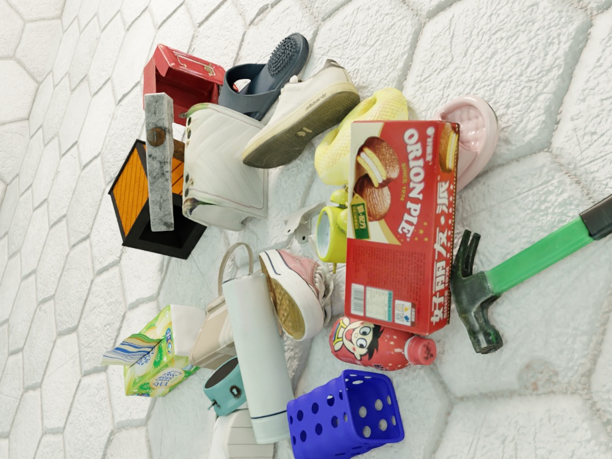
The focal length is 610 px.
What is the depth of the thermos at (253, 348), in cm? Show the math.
Edge pixels: (242, 276), (279, 441)
Physical span parallel to the image plane ≈ 23.9 cm
Span in the image = sqrt((279 - 242)^2 + (441 - 276)^2) = 169 px
Distance from the camera = focal length * physical span / span in the image = 610 * 23.9 / 169 = 86.3 cm
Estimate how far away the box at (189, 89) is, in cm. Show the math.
Edge pixels: (143, 74), (217, 101)
Physical span parallel to the image plane ≈ 16.0 cm
Span in the image = sqrt((217 - 143)^2 + (101 - 74)^2) = 79 px
Distance from the camera = focal length * physical span / span in the image = 610 * 16.0 / 79 = 123.5 cm
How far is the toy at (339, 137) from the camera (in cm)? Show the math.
Edge pixels: (400, 91), (319, 178)
Physical span parallel to the image plane ≈ 16.6 cm
Span in the image = sqrt((400 - 319)^2 + (178 - 91)^2) = 119 px
Distance from the camera = focal length * physical span / span in the image = 610 * 16.6 / 119 = 85.1 cm
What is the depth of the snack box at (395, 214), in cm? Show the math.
Edge pixels: (407, 119), (399, 329)
Physical span parallel to the image plane ≈ 24.3 cm
Span in the image = sqrt((407 - 399)^2 + (329 - 119)^2) = 210 px
Distance from the camera = focal length * physical span / span in the image = 610 * 24.3 / 210 = 70.6 cm
